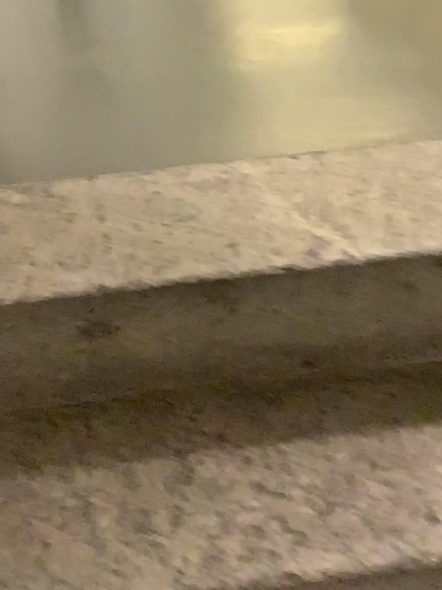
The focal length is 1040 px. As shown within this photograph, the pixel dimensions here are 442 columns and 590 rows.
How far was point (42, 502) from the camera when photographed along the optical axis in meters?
1.14

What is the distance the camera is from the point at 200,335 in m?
1.21

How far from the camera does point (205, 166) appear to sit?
4.72 ft

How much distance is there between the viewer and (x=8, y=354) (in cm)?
121

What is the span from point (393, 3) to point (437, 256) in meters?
0.90

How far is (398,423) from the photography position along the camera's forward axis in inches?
47.0

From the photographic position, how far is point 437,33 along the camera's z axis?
1779 mm

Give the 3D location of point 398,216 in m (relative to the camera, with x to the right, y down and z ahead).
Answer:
(0.22, -0.10, 1.26)

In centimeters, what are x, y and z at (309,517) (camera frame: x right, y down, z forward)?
(9, 22, 108)

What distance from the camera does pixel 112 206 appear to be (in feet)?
4.48

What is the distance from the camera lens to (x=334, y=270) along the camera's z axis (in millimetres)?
1195

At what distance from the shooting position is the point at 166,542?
3.52ft

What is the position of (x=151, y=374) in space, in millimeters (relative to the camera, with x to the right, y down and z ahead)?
(-80, 91, 1241)
